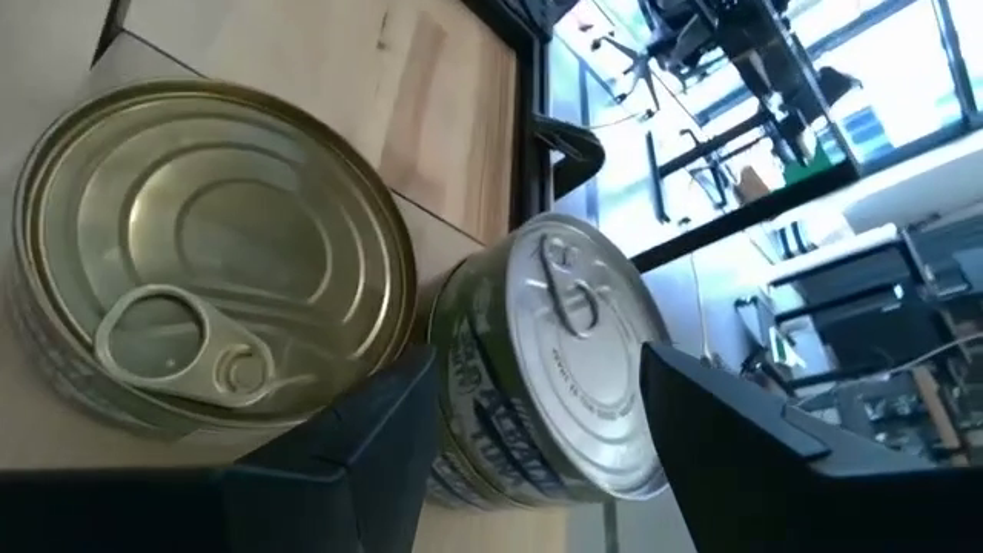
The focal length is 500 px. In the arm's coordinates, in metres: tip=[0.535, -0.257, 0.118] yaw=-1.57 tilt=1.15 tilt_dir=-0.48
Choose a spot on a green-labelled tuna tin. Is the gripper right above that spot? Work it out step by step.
Green-labelled tuna tin: pixel (544, 320)
Going straight down, the gripper lands at: (509, 377)
Gap right in the picture ≈ 0.008 m
Gap up in the picture ≈ 0.016 m
Picture right, in the arm's axes = (cos(yaw), sin(yaw)) = (cos(-1.57), sin(-1.57)) = (0.001, -1.000)
Picture up, in the arm's axes = (-sin(yaw), cos(yaw)) = (1.000, 0.001)
Move = gap right × picture right + gap up × picture up = 0.008 × (0.001, -1.000) + 0.016 × (1.000, 0.001) = (0.016, -0.008) m
Goal = tip + move = (0.535, -0.257) + (0.016, -0.008) = (0.551, -0.265) m
Length of the move = √(0.016² + (-0.008)²) = 0.018 m
Lined up (within 0.02 m)? 0.018 < 0.02, so yes
